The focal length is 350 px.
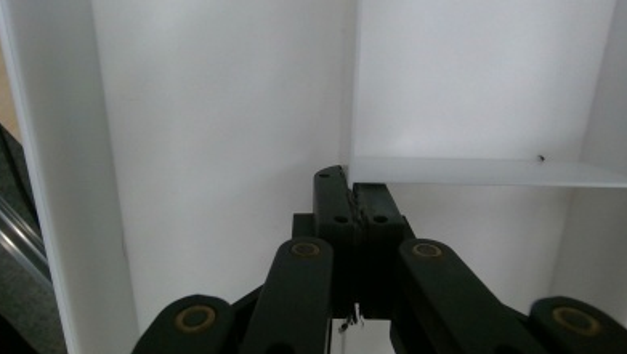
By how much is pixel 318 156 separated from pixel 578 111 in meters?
0.128

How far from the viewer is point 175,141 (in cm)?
17.6

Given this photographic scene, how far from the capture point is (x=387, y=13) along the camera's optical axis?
156 millimetres

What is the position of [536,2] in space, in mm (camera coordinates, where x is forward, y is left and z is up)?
(154, -100, 78)

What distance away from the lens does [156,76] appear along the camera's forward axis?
0.169m

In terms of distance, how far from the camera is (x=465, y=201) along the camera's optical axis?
0.583 ft

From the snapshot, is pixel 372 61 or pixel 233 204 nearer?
pixel 372 61

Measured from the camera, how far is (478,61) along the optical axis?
0.533 feet

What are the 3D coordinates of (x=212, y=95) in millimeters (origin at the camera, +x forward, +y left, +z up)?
(171, 49, 40)

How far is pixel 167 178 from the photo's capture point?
18.1cm

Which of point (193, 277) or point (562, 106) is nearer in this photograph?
point (562, 106)

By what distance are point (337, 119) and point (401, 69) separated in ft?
0.124

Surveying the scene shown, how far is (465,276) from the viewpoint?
6.6 centimetres

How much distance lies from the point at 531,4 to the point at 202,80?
6.10 inches

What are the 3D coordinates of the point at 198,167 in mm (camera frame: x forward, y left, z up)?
(179, 59, 5)

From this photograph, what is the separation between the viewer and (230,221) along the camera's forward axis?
185 millimetres

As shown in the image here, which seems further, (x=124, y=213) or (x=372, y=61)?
(x=124, y=213)

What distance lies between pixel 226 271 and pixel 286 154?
0.074 metres

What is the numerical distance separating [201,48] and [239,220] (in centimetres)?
8.7

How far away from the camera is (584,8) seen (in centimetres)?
15.5

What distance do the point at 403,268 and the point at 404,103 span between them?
0.370 ft
